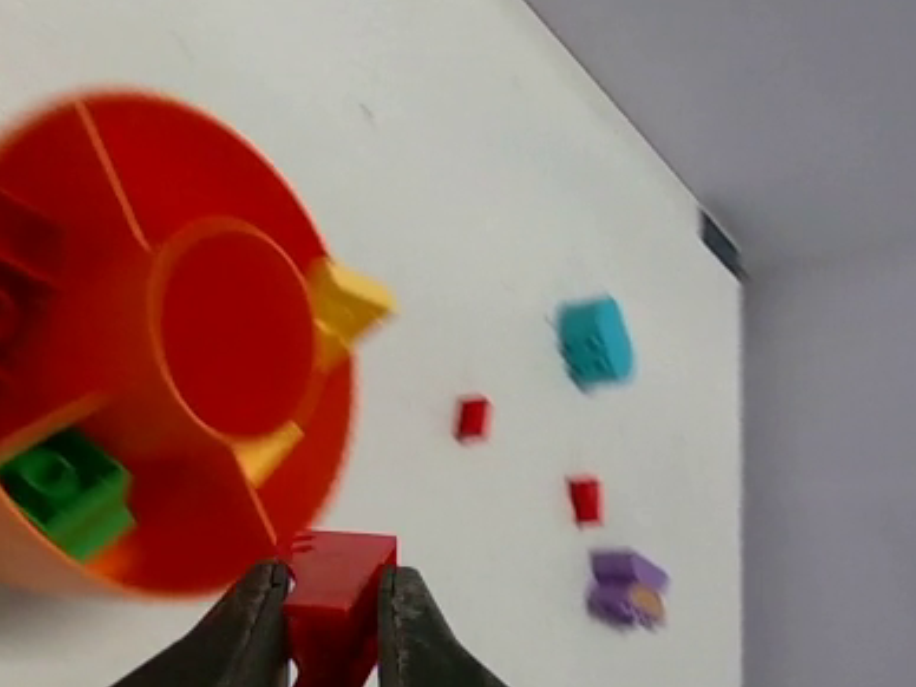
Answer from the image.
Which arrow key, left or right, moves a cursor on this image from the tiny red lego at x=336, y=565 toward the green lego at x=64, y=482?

left

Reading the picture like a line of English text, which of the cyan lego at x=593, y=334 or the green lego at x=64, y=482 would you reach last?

the cyan lego

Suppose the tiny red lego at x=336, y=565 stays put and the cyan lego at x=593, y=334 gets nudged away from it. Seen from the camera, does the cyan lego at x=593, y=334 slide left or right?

right

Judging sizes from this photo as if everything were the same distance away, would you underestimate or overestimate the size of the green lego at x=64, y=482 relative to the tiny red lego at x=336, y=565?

underestimate

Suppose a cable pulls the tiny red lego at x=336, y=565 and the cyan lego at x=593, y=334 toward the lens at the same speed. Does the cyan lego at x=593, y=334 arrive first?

no

